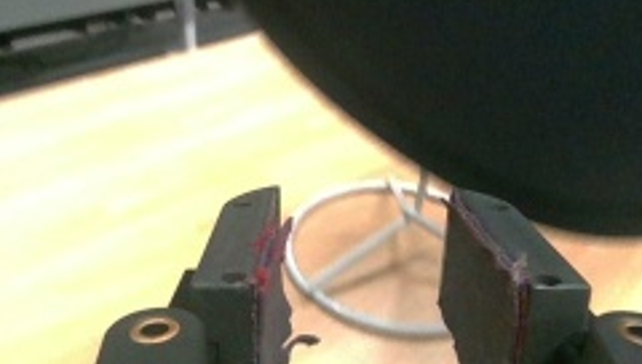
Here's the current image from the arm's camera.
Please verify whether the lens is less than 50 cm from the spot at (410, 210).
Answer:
yes
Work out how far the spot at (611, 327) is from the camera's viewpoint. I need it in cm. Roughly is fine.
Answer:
~7 cm
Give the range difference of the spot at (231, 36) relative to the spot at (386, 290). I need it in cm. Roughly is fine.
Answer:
~201 cm
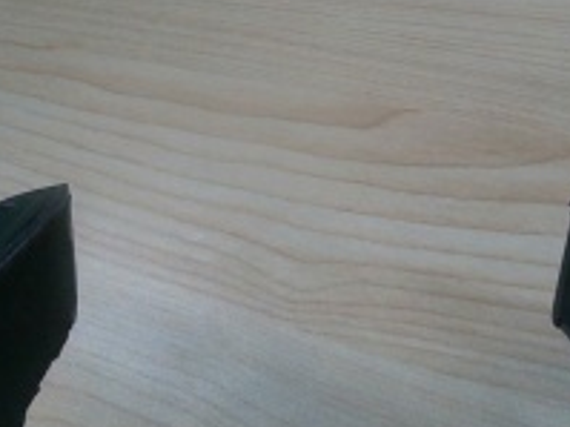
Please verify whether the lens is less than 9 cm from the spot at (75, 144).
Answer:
no
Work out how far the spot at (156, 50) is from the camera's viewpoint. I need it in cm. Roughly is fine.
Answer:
~23 cm
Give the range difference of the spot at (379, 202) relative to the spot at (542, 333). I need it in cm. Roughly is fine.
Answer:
~3 cm
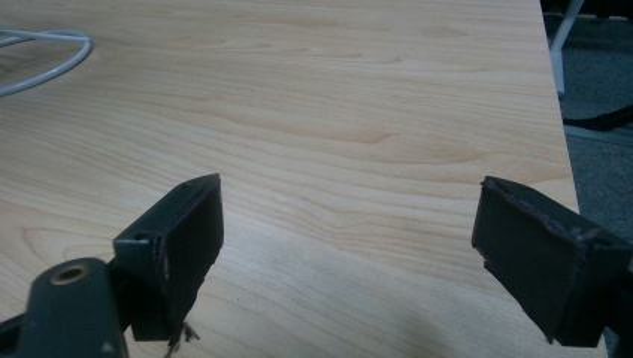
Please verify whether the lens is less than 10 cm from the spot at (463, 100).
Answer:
no
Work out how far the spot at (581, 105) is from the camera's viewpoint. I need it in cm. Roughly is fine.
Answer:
~119 cm
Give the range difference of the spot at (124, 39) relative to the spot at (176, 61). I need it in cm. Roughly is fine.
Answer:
~5 cm
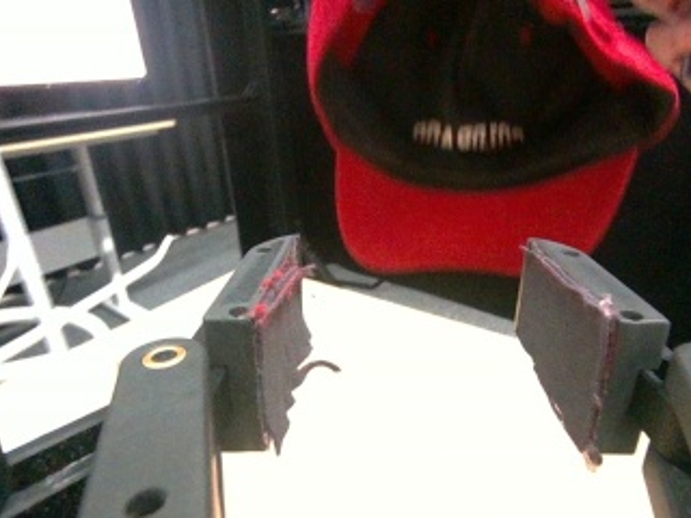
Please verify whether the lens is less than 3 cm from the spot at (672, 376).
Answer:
no
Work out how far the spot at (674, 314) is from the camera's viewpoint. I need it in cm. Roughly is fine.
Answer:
~101 cm
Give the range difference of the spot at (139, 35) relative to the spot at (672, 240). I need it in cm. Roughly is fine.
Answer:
~64 cm
